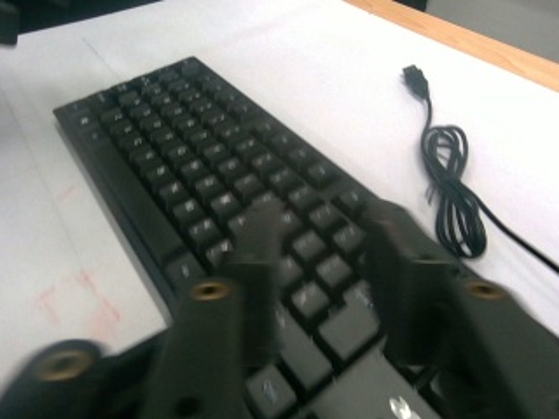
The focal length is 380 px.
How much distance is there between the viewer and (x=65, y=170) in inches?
10.77

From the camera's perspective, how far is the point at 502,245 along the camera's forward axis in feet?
0.71

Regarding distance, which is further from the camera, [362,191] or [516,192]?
[516,192]

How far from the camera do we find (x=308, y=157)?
238 mm

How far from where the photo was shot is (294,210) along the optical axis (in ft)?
0.70

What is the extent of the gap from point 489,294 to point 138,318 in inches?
6.74

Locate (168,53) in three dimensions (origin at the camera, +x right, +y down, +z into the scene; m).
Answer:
(-0.114, -0.161, 0.391)

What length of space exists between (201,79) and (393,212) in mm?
252

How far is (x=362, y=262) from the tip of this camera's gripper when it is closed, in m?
0.08

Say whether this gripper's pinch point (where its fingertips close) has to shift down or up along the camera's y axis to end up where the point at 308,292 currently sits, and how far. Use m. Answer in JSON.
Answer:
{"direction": "down", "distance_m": 0.030}

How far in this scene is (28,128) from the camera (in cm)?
30.8

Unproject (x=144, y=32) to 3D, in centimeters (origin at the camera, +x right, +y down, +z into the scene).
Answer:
(-15.1, -19.9, 42.6)

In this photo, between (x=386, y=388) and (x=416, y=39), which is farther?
(x=416, y=39)

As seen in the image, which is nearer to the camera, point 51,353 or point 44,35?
point 51,353

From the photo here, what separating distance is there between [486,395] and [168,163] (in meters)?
0.23

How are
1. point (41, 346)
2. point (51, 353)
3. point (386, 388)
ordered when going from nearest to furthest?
1. point (51, 353)
2. point (386, 388)
3. point (41, 346)

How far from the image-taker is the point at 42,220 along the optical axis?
0.24m

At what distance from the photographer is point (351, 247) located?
0.628 feet

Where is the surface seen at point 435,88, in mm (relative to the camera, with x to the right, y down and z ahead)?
(139, -108, 332)

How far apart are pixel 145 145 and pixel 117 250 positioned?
0.08 metres

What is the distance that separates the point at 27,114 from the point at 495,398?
1.243ft

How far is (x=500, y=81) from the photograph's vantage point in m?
0.34

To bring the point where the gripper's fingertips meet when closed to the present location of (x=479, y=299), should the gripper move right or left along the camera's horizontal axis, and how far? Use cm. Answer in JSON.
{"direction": "right", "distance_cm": 2.5}

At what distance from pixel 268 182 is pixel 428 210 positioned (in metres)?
0.10

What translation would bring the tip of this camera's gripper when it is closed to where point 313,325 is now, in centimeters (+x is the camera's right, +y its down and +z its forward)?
(0.4, 4.3, 5.6)

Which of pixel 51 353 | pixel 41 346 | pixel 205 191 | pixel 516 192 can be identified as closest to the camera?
pixel 51 353

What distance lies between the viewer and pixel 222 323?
63 mm
